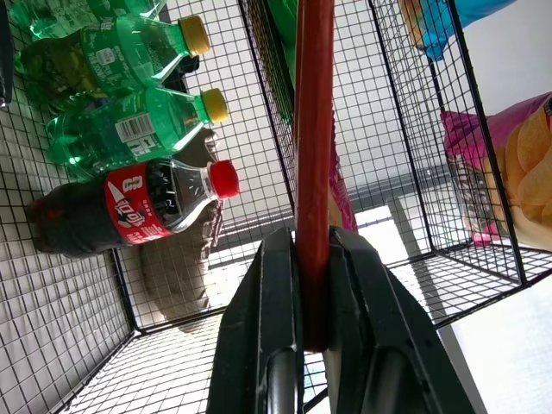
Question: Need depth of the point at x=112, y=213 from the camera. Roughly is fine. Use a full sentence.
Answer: The z-distance from the camera to the point at x=112, y=213 is 24cm.

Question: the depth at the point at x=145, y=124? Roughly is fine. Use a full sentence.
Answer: The estimated depth of the point at x=145, y=124 from the camera is 28cm.

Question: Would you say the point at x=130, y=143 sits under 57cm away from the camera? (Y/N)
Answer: Y

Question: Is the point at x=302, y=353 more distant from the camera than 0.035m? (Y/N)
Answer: Y

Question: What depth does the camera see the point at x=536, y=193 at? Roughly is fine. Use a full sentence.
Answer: The distance from the camera to the point at x=536, y=193 is 22cm.

